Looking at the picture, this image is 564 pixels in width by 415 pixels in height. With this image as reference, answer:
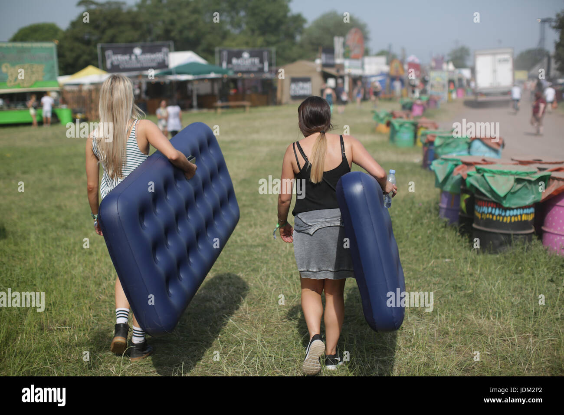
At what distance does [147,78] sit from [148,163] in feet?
91.1

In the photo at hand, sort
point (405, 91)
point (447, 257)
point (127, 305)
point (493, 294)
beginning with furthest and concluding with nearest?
1. point (405, 91)
2. point (447, 257)
3. point (493, 294)
4. point (127, 305)

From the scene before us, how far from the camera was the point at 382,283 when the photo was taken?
8.50ft

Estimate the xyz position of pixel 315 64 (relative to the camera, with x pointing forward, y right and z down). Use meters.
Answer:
(44.38, 3.18, -13.55)

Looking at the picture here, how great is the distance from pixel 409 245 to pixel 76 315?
3732 millimetres

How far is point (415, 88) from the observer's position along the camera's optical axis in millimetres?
33375

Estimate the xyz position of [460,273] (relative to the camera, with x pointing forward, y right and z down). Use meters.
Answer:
(4.78, 1.82, 0.67)

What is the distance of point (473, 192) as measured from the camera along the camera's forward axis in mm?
5441

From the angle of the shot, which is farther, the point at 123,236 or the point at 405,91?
the point at 405,91

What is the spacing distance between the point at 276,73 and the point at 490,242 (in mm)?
38224

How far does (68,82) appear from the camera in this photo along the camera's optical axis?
3256 centimetres

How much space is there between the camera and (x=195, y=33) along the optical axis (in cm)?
7288

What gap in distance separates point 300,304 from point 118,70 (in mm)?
28997

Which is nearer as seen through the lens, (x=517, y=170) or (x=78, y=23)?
(x=517, y=170)

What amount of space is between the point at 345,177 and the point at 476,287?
2.51 meters

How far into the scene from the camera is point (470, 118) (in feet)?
81.9

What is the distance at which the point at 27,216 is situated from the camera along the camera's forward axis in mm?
7574

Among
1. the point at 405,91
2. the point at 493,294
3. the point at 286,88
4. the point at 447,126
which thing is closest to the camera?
the point at 493,294

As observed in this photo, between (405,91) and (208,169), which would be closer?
(208,169)

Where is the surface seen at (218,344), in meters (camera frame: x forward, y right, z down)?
(3.71, -0.51, 1.08)

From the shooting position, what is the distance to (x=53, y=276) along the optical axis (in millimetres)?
4957

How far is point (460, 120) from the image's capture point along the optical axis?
23594 millimetres

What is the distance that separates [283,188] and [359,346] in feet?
4.49
